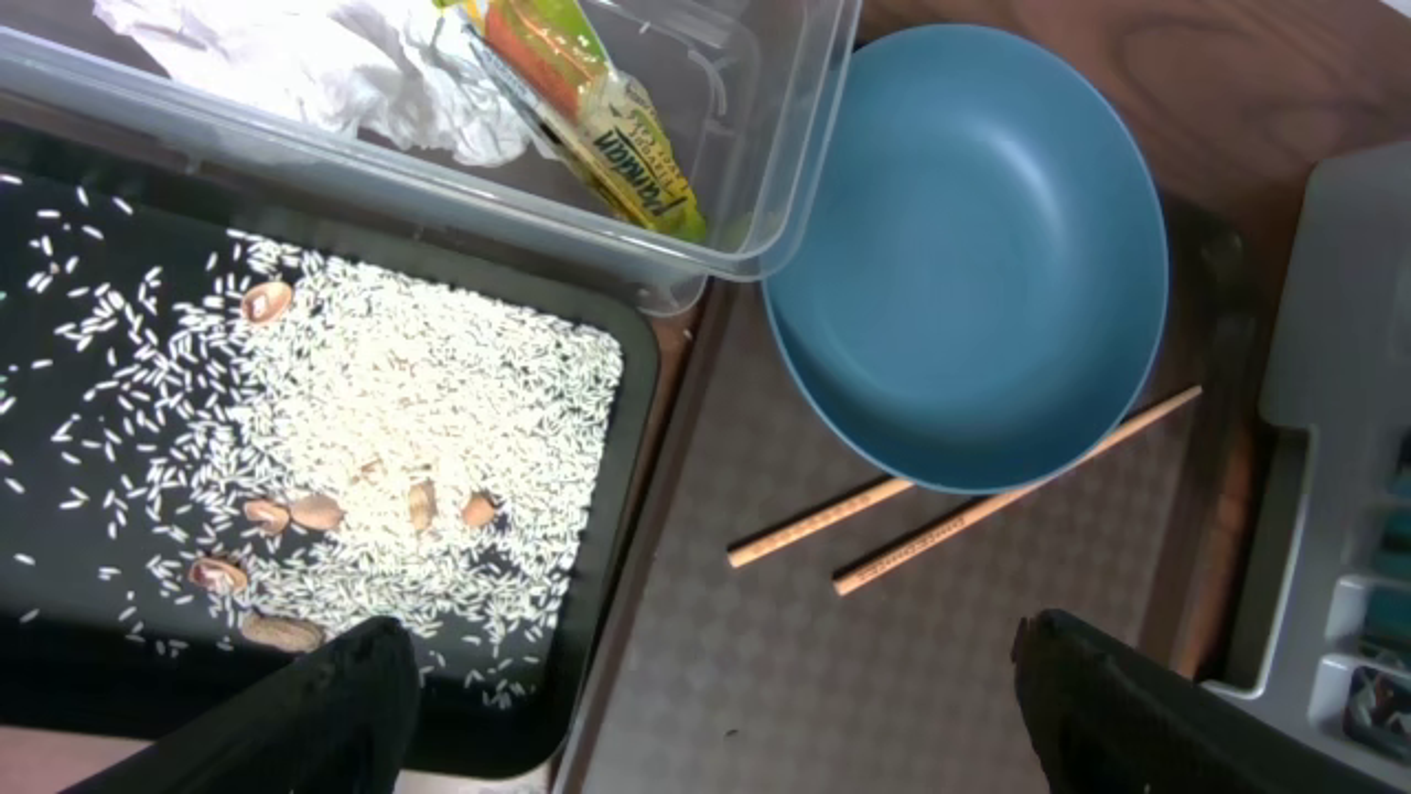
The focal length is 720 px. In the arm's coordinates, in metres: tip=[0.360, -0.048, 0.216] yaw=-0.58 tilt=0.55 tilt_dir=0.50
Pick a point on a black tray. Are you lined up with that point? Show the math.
Black tray: pixel (84, 682)
Spot straight below the gripper: (563, 489)
Offset right in the image ≈ -0.170 m
Offset up in the image ≈ -0.067 m
Image right, in the arm's axes = (cos(yaw), sin(yaw)) = (cos(-0.58), sin(-0.58)) = (0.836, -0.548)
Image up, in the arm's axes = (-sin(yaw), cos(yaw)) = (0.548, 0.836)
Move = offset right × image right + offset up × image up = -0.170 × (0.836, -0.548) + (-0.067) × (0.548, 0.836) = (-0.179, 0.037) m
Goal = tip + move = (0.360, -0.048) + (-0.179, 0.037) = (0.181, -0.011) m
Length of the move = √((-0.179)² + 0.037²) = 0.183 m
Lined up (within 0.02 m)? 0.183 ≥ 0.02, so no
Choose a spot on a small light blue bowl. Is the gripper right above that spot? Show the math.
Small light blue bowl: pixel (966, 294)
Spot straight below the gripper: (563, 489)
Offset right in the image ≈ 0.195 m
Offset up in the image ≈ 0.094 m
Image right, in the arm's axes = (cos(yaw), sin(yaw)) = (cos(-0.58), sin(-0.58)) = (0.836, -0.548)
Image up, in the arm's axes = (-sin(yaw), cos(yaw)) = (0.548, 0.836)
Move = offset right × image right + offset up × image up = 0.195 × (0.836, -0.548) + 0.094 × (0.548, 0.836) = (0.215, -0.028) m
Goal = tip + move = (0.360, -0.048) + (0.215, -0.028) = (0.575, -0.076) m
Length of the move = √(0.215² + (-0.028)²) = 0.217 m
Lined up (within 0.02 m)? 0.217 ≥ 0.02, so no
